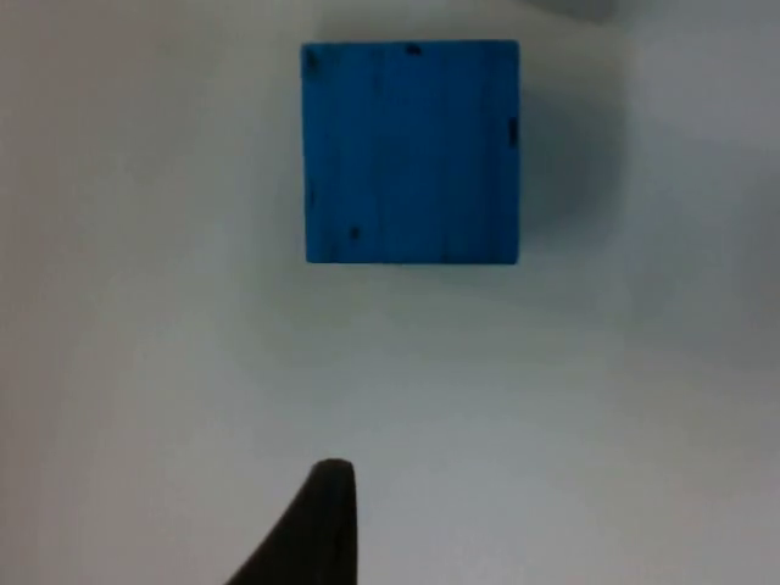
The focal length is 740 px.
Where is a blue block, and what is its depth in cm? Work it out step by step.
Position in the image: (412, 149)
Endpoints: (409, 43), (412, 262)
Size in pixels = sqrt((412 - 409)**2 + (262 - 43)**2) = 219 px
Real size ~ 4.9 cm
Distance from the camera = focal length * real size / size in pixels = 740 * 4.9 / 219 = 16.6 cm
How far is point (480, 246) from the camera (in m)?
0.170
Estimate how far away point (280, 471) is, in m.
0.226
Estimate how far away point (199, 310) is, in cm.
22.6
